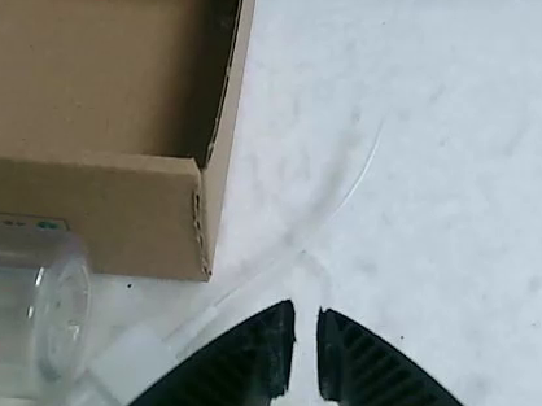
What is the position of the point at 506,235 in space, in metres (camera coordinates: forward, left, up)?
(0.199, -0.083, -0.011)

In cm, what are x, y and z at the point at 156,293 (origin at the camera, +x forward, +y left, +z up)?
(18.1, 3.5, -2.8)

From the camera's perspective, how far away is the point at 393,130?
0.227m

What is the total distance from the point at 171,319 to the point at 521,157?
14.5cm

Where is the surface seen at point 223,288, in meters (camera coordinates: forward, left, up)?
(0.183, 0.015, -0.027)

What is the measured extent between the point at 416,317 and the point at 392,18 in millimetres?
150

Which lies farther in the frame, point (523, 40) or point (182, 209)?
point (523, 40)

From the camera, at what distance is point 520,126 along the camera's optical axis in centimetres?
23.2

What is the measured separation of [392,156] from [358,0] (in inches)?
3.72

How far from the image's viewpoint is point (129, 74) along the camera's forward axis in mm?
235

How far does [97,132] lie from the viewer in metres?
0.218

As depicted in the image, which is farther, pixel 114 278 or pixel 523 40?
pixel 523 40

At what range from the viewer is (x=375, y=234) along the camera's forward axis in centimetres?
19.7

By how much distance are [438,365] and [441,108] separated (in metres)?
0.111

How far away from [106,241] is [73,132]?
0.225ft

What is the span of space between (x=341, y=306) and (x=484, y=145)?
0.094m

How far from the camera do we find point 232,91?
19.3cm

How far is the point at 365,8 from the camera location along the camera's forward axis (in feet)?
0.893

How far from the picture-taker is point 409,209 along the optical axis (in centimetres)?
20.5

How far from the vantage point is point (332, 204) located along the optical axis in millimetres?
204

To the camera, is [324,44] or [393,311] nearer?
[393,311]
